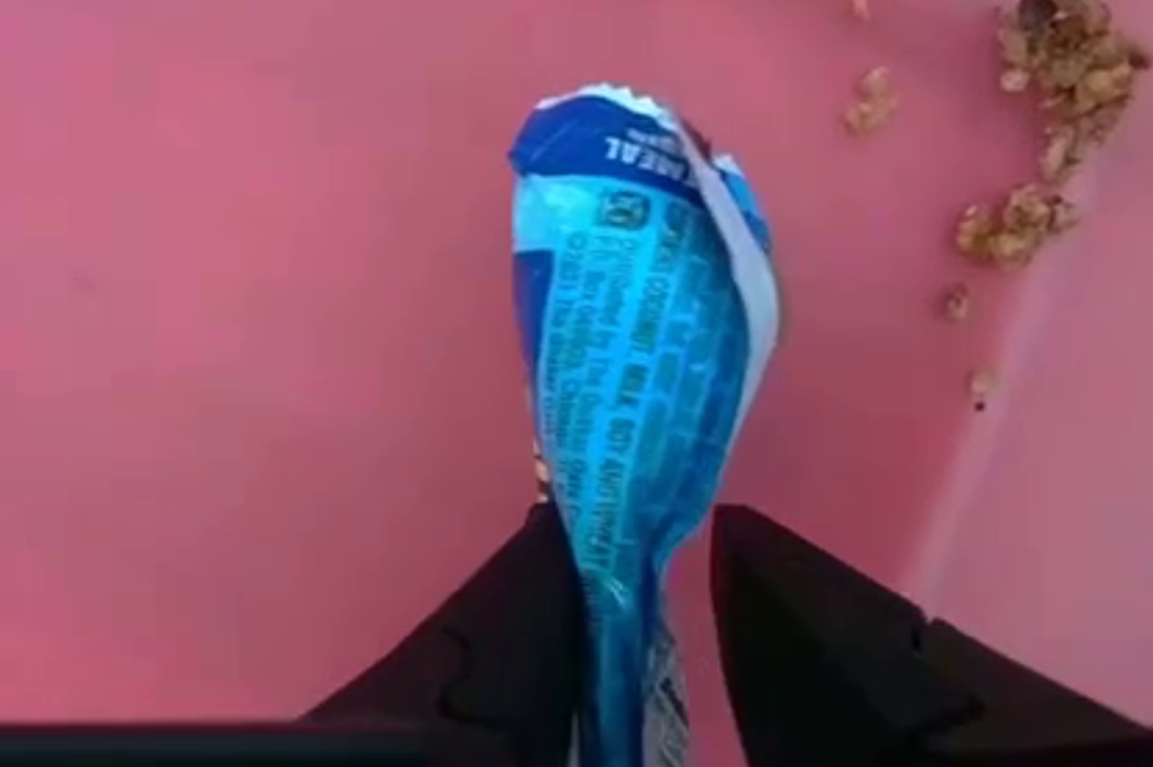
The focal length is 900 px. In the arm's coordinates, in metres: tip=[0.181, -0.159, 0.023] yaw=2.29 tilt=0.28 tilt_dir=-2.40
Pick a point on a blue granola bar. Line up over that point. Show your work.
Blue granola bar: pixel (634, 357)
Spot straight below the gripper: (646, 538)
Gap right in the picture ~ -0.004 m
Gap up in the picture ~ 0.023 m
Picture right, in the arm's axes = (cos(yaw), sin(yaw)) = (cos(2.29), sin(2.29)) = (-0.659, 0.752)
Picture up, in the arm's axes = (-sin(yaw), cos(yaw)) = (-0.752, -0.659)
Move = gap right * picture right + gap up * picture up = -0.004 * (-0.659, 0.752) + 0.023 * (-0.752, -0.659) = (-0.015, -0.018) m
Target = tip + move = (0.181, -0.159) + (-0.015, -0.018) = (0.166, -0.177) m
Distance to move = sqrt((-0.015)**2 + (-0.018)**2) = 0.023 m
Lined up to begin with (within 0.02 m)? 0.023 >= 0.02, so no
